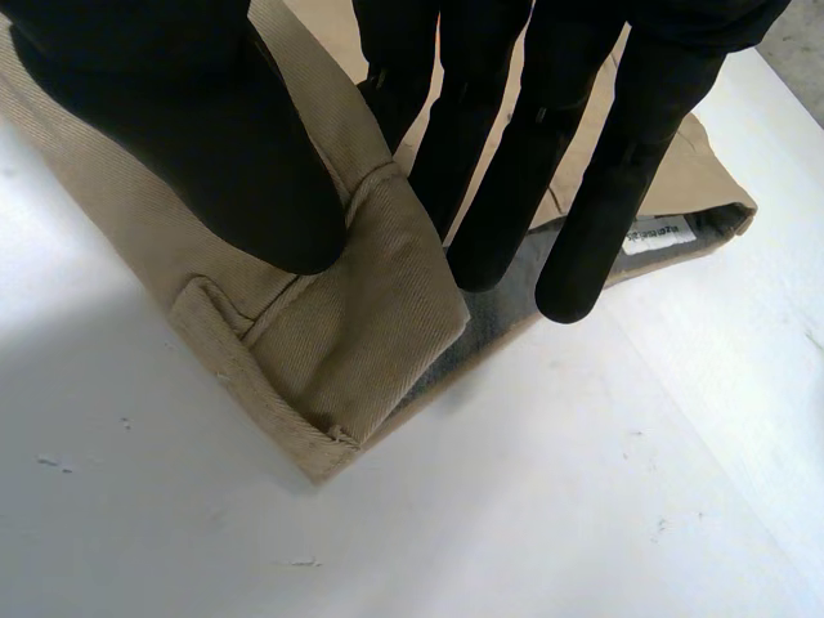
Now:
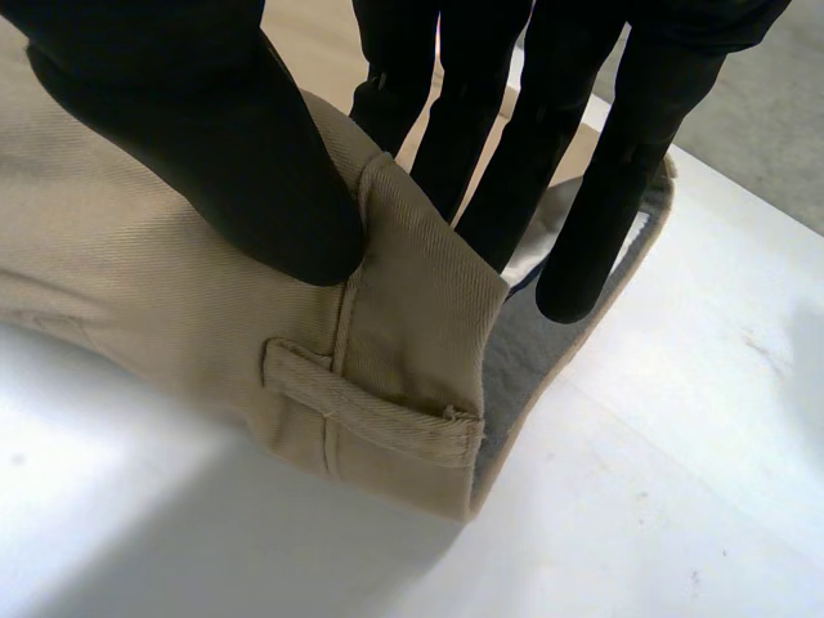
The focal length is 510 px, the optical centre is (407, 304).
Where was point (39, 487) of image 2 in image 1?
[20, 206]
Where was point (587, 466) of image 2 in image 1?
[590, 386]
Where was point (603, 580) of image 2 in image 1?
[566, 493]
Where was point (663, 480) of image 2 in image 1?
[664, 428]
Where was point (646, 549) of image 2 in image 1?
[622, 482]
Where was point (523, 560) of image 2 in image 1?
[491, 447]
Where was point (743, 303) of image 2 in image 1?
[818, 294]
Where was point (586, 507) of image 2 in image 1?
[574, 423]
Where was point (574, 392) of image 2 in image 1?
[603, 313]
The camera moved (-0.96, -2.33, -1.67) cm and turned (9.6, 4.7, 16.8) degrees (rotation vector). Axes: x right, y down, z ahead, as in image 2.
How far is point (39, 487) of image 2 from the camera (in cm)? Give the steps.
Same point in image 1: (20, 206)
Lens distortion: small
Without the rotation = (20, 206) rotated by (-9.6, -4.7, -16.8) degrees = (-51, 418)
Shift in x = -51 - 39 = -90 px
Pixels from centre = -51 - 407 = -458 px
Depth = (focal length * move right - pixels from centre * move ahead) / shift = (510 * (-0.96) - (-458) * (-1.67)) / (-90) = (-489.6 - 764.86) / (-90) = -1254.46 / (-90) = 13.9 cm
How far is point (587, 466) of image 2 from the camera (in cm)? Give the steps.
Same point in image 1: (590, 386)
Lens distortion: small
Without the rotation = (590, 386) rotated by (-9.6, -4.7, -16.8) degrees = (578, 420)
Shift in y = 420 - 466 = -46 px
Pixels from centre = 420 - 304 = 116 px
Depth = (focal length * move down - pixels from centre * move ahead) / shift = (510 * (-2.33) - 116 * (-1.67)) / (-46) = (-1188.3 - (-193.72)) / (-46) = -994.58 / (-46) = 21.6 cm
